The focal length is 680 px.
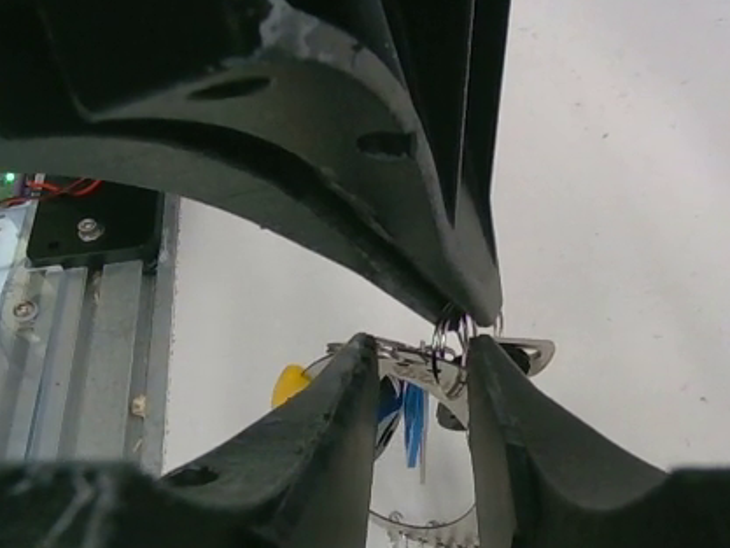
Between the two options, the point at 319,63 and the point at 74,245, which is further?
the point at 74,245

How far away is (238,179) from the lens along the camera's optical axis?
0.336 ft

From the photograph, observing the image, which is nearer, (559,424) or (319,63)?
(319,63)

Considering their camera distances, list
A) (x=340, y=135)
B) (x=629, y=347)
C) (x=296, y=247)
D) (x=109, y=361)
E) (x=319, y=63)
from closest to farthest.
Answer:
1. (x=319, y=63)
2. (x=340, y=135)
3. (x=629, y=347)
4. (x=109, y=361)
5. (x=296, y=247)

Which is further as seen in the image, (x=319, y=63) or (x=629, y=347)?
(x=629, y=347)

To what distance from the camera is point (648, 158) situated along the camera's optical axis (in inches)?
16.52

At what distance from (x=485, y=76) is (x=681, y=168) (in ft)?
1.063

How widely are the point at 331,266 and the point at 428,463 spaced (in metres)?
0.126

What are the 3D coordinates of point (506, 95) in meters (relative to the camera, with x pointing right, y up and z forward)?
(0.099, 0.125, 0.468)

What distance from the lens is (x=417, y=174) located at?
0.336ft

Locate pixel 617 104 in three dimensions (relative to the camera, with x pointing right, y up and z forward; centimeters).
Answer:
(17.4, 11.7, 45.6)

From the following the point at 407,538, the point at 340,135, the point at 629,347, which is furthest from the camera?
the point at 629,347

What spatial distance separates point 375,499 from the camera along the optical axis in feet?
0.974

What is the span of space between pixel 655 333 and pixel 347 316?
0.160m

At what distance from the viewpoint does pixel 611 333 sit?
340 mm

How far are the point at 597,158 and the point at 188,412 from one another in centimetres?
28.5

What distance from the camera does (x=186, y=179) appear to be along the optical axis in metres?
0.101

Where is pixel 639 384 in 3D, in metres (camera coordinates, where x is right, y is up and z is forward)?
(0.134, -0.054, 0.321)

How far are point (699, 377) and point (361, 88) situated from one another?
0.303 metres

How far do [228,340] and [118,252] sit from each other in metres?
0.090

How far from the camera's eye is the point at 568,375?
32.7 centimetres

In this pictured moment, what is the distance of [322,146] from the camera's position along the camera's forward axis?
93 mm

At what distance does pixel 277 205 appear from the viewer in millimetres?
112
